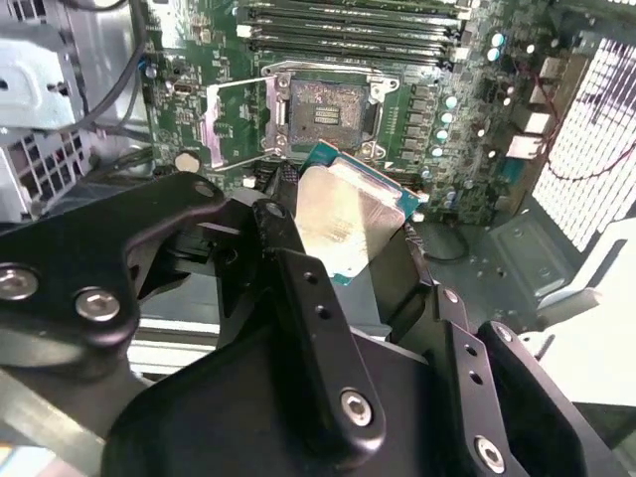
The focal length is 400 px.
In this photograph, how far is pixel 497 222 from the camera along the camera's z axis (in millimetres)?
354

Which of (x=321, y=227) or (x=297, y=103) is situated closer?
(x=321, y=227)

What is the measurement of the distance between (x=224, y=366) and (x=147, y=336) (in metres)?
0.20

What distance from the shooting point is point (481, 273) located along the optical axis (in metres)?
0.31

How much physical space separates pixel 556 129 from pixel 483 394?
0.26 m

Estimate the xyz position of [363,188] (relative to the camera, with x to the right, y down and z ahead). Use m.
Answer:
(0.017, -0.017, 0.139)

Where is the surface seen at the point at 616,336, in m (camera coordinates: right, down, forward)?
(0.185, 0.061, 0.239)

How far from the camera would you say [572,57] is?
26.4 cm

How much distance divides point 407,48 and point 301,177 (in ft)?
0.64

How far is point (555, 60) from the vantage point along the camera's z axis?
0.878 feet

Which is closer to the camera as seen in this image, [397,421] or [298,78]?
[397,421]

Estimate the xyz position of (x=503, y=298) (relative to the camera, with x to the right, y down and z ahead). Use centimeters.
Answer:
(13.3, 4.4, 27.9)

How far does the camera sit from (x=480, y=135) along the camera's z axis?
30.5cm

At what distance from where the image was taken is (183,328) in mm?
237

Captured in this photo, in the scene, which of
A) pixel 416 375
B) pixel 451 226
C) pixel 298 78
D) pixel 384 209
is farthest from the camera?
pixel 451 226

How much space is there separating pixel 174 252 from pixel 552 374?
0.26m

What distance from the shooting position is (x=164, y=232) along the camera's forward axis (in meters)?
0.09

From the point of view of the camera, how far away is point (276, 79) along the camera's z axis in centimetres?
28.9

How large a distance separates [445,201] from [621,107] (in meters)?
0.14

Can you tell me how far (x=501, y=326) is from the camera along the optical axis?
11.5 cm

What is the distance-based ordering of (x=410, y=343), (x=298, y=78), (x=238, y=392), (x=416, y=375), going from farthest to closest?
(x=298, y=78)
(x=410, y=343)
(x=416, y=375)
(x=238, y=392)

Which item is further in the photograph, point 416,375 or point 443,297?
point 443,297
